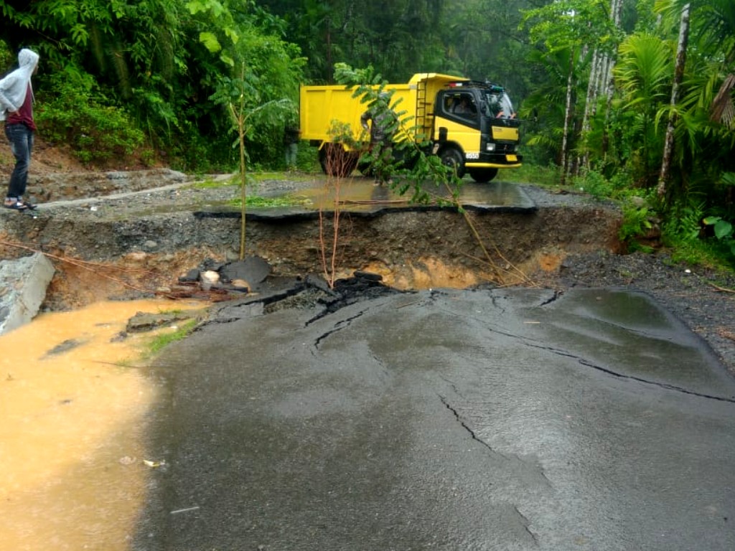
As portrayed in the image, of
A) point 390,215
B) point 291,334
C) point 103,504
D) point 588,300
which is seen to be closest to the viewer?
point 103,504

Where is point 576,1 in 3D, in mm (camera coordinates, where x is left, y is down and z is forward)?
(-4843, -6338, 13641)

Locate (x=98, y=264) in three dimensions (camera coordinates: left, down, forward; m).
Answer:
(3.28, -0.14, 7.19)

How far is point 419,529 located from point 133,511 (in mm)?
1517

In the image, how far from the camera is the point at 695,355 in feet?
17.6

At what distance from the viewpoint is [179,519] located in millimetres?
3062

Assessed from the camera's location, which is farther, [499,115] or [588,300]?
[499,115]

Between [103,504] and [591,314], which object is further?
[591,314]

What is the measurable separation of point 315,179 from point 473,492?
11.8m

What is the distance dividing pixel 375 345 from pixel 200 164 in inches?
414

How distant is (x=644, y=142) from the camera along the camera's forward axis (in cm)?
1028

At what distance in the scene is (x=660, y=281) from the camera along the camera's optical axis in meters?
8.14

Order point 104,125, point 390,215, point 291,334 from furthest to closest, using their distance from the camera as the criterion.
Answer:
point 104,125 → point 390,215 → point 291,334

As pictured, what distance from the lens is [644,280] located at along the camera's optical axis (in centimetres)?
823

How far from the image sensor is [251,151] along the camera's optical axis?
17.2 metres

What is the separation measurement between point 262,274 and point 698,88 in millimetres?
7001

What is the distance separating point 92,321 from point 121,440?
2.81 meters

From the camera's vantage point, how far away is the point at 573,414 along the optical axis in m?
4.20

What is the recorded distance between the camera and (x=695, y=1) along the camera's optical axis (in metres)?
8.24

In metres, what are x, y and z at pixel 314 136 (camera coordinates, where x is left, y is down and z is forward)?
(1.43, -3.76, 15.94)

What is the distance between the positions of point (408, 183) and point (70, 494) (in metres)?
7.00

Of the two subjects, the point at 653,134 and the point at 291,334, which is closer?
the point at 291,334

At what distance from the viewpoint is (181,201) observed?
942cm
